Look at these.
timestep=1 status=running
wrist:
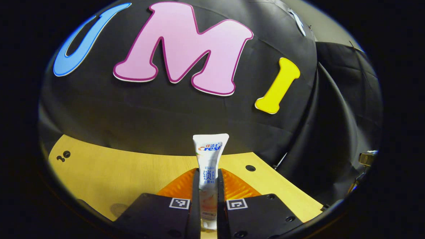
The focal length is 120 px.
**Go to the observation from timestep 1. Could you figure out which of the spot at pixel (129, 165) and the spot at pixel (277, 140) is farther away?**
the spot at pixel (277, 140)

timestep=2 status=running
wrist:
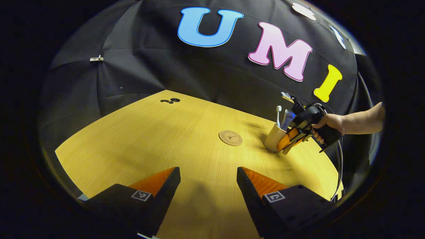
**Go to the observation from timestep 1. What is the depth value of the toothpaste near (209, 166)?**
125 mm

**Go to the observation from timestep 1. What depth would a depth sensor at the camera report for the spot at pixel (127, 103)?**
264 mm

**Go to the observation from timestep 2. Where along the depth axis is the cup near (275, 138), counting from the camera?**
368 mm

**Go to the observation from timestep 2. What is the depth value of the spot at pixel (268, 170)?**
279 mm

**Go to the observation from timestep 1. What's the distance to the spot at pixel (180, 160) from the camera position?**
457 mm

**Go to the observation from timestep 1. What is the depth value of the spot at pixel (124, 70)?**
209 mm

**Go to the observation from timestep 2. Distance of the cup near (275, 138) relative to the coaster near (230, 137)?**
166 mm

